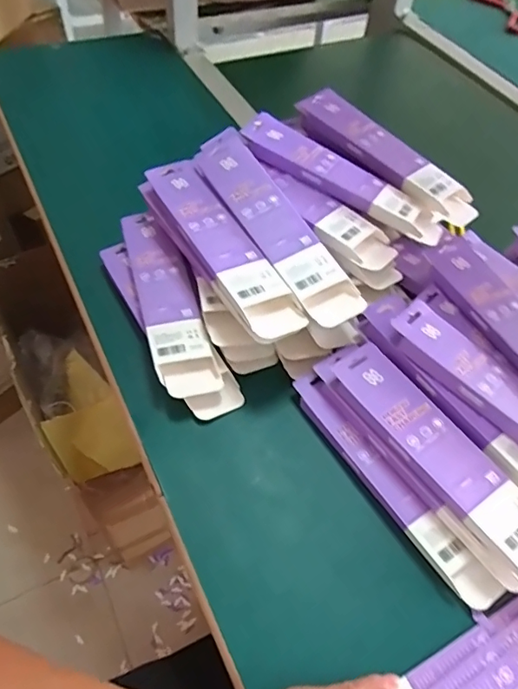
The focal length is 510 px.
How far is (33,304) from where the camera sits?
106.4cm

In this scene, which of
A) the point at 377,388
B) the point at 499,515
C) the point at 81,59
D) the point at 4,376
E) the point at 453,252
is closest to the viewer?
the point at 499,515

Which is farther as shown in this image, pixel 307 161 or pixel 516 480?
pixel 307 161

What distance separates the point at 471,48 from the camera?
1009mm

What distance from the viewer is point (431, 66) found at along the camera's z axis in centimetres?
105.1

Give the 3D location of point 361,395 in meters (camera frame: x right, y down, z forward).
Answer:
(0.084, 0.042, 0.422)

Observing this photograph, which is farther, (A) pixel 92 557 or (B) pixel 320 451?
(A) pixel 92 557

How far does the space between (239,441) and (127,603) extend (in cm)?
74.3

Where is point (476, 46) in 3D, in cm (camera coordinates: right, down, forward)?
(42.0, -57.5, 100.3)

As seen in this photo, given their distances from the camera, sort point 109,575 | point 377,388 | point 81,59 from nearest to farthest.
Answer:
1. point 377,388
2. point 81,59
3. point 109,575

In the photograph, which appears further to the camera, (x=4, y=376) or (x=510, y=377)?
(x=4, y=376)

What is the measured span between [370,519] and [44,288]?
0.859 metres

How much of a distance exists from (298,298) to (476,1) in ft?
3.306

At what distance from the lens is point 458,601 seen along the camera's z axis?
378mm

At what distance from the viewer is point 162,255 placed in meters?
0.517

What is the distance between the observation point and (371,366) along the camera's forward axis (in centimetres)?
43.7

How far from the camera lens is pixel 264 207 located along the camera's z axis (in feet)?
1.575

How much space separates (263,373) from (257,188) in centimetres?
17.6

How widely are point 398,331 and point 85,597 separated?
0.906m

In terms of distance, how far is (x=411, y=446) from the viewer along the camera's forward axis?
39.5cm

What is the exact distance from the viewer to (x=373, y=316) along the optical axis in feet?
1.480

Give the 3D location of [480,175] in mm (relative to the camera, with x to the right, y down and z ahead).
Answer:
(501, -382, 1171)
